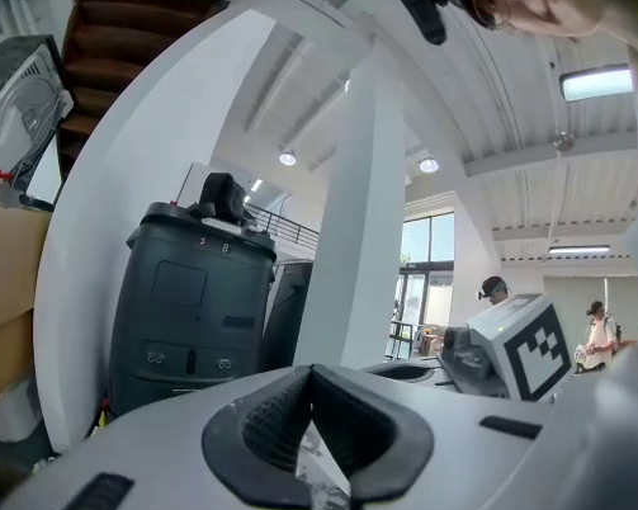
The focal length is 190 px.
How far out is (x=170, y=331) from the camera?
1.517 ft

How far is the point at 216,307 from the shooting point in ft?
1.851

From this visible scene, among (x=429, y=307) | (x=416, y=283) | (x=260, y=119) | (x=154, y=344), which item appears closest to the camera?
(x=154, y=344)

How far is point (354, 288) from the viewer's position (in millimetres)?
507

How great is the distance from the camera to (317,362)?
528 mm

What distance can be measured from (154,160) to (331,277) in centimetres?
97.0

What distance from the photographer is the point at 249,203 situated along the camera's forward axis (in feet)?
18.972

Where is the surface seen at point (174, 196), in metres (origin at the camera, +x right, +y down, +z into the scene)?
(-1.175, -0.515, 1.323)

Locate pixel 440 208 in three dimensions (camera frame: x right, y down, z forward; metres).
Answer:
(3.839, -1.527, 5.522)

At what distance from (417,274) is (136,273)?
649.7 centimetres

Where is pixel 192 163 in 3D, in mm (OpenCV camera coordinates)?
(-1189, -910, 1549)

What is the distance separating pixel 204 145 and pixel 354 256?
2.183 metres

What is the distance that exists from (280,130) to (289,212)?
254.2 centimetres

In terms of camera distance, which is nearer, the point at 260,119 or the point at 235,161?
the point at 260,119

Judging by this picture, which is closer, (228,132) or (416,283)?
(228,132)

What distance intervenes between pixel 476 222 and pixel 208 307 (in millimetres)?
3401

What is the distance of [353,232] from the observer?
58.2 centimetres

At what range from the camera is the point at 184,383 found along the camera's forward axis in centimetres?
45.2

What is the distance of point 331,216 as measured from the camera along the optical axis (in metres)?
0.708

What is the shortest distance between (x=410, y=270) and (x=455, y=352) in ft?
21.426

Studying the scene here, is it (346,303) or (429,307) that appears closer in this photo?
(346,303)

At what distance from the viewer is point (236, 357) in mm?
589

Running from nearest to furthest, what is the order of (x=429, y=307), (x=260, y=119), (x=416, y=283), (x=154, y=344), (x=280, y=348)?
(x=154, y=344), (x=280, y=348), (x=260, y=119), (x=429, y=307), (x=416, y=283)
